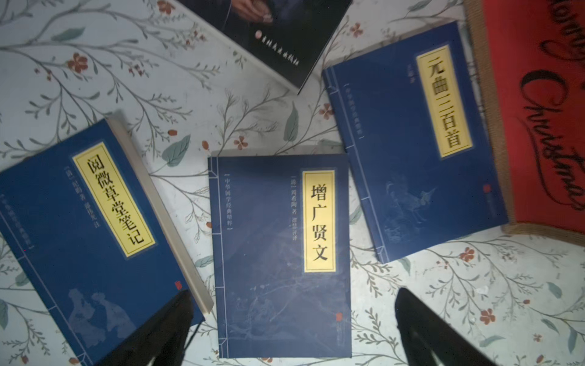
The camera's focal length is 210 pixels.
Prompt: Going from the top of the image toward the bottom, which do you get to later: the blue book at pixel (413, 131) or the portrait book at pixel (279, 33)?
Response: the blue book

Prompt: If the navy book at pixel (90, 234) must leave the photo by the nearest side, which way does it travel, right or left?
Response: left

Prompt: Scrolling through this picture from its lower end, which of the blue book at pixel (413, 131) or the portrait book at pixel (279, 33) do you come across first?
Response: the blue book

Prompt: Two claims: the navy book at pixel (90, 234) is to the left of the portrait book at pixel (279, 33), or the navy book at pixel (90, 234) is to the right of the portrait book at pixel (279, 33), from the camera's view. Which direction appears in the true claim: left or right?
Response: left

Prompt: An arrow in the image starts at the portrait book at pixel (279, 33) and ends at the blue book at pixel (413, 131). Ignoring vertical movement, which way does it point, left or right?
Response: right

